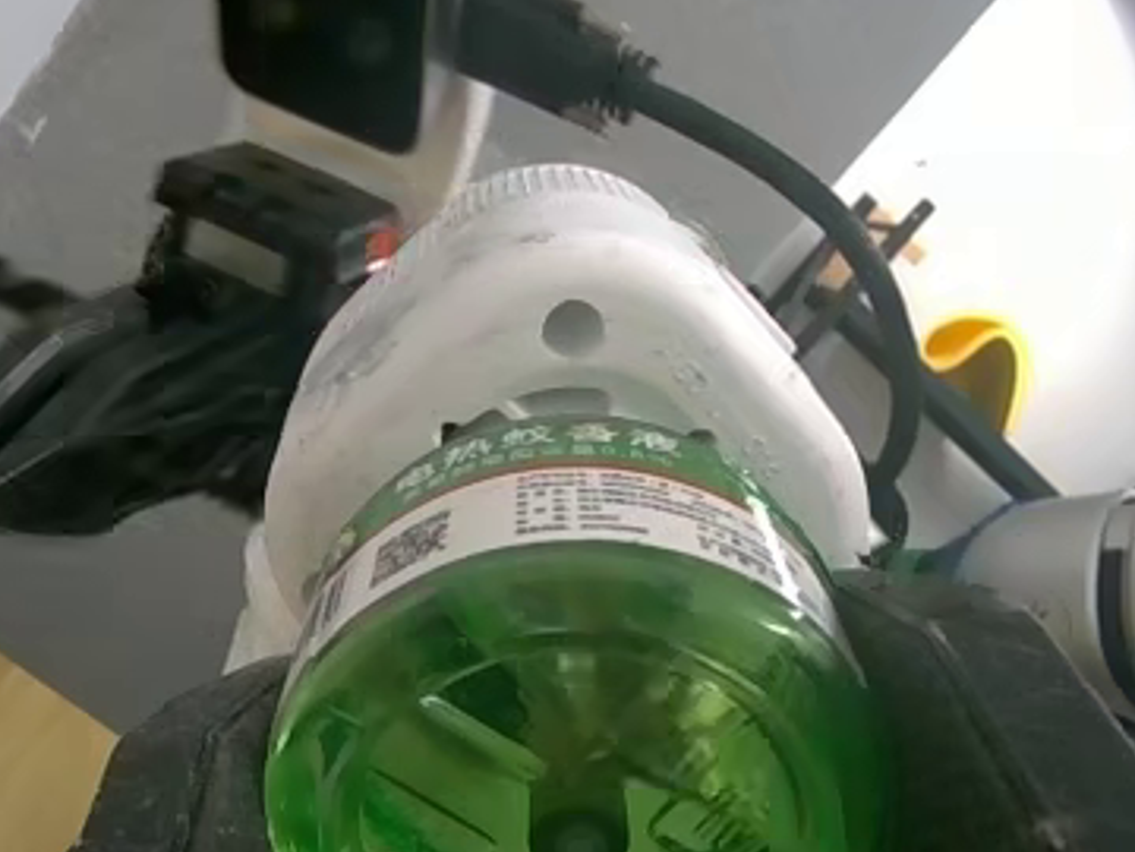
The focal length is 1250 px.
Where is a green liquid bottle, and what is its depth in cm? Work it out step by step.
Position in the image: (575, 774)
Opposite edges: (275, 733), (878, 733)
Span in the image = 878 - 275 = 603 px
True span: about 4.0 cm
Distance from the camera = focal length * true span / span in the image = 1250 * 4.0 / 603 = 8.3 cm
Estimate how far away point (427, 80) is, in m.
0.201
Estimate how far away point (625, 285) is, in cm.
12.4
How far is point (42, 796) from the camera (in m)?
0.487
